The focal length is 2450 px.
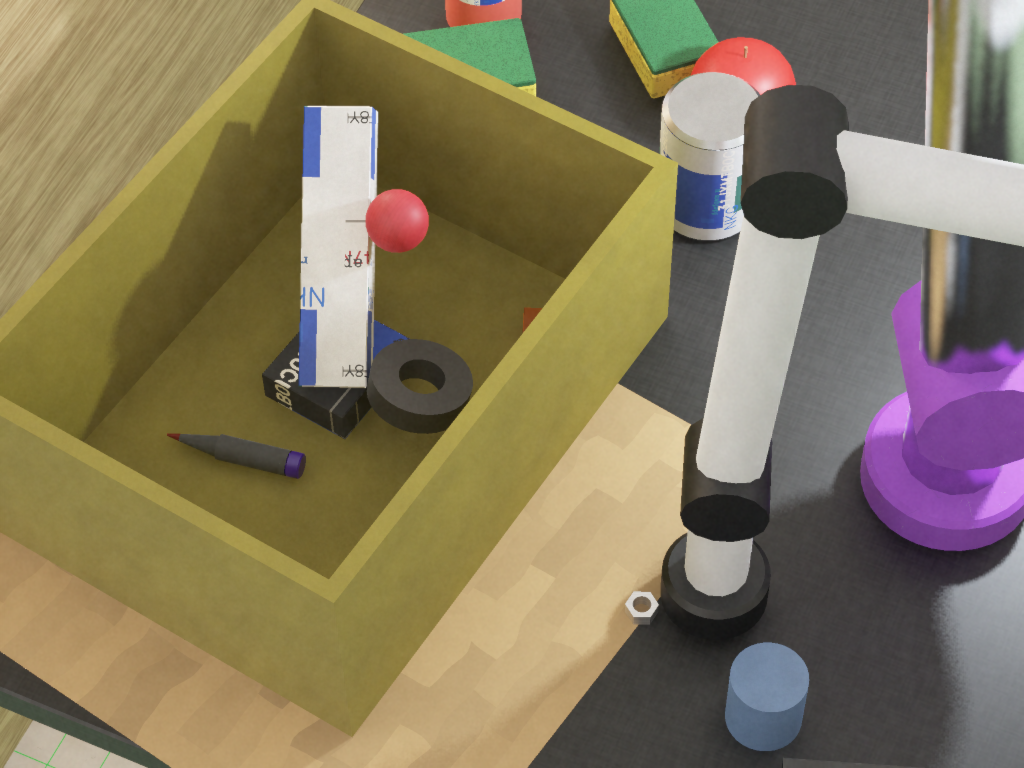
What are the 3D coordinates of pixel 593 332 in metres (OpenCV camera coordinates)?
(0.054, -0.034, 1.636)

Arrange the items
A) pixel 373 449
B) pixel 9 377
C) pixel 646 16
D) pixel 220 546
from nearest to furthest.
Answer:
1. pixel 220 546
2. pixel 9 377
3. pixel 373 449
4. pixel 646 16

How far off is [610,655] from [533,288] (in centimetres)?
30.6

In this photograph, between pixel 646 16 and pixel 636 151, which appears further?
pixel 646 16

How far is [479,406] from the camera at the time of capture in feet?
4.981

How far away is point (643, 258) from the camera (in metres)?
1.659

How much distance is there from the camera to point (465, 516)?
1.576 m

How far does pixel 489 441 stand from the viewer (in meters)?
1.551

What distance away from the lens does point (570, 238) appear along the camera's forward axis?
68.73 inches

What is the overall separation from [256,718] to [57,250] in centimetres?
82.3

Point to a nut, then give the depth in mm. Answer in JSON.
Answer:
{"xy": [641, 616], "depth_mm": 1614}

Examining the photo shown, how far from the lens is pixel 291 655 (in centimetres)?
153.4

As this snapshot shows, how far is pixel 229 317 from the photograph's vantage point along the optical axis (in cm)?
177.0

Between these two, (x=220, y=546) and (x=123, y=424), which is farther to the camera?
(x=123, y=424)

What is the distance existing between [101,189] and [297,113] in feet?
2.006

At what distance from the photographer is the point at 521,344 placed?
1.546 meters

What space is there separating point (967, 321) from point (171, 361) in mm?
583

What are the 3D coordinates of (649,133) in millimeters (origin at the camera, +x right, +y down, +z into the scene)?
(105, -191, 1872)
